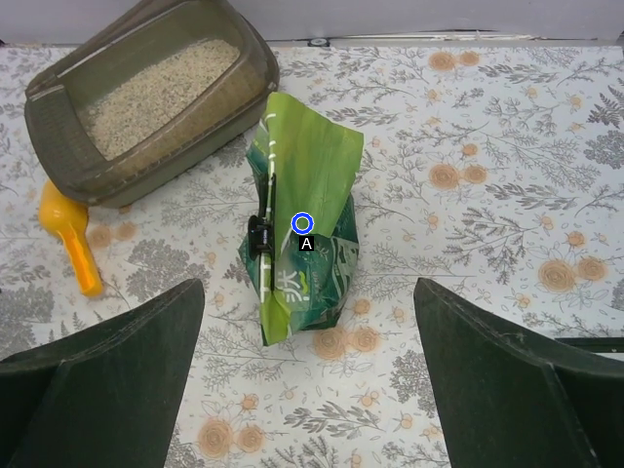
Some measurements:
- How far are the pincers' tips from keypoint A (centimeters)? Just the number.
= 22.2
